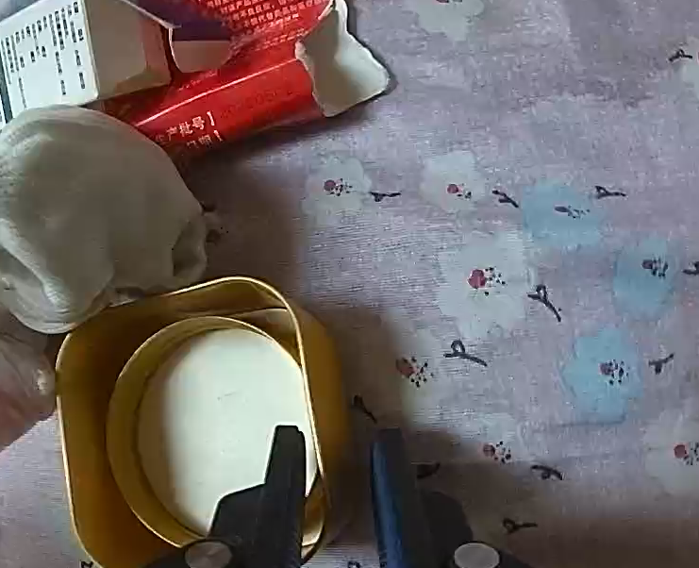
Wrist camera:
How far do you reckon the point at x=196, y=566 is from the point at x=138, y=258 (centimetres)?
Roughly 7.1 cm
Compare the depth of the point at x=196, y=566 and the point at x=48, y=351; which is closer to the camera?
The point at x=196, y=566
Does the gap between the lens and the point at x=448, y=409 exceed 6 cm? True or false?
True
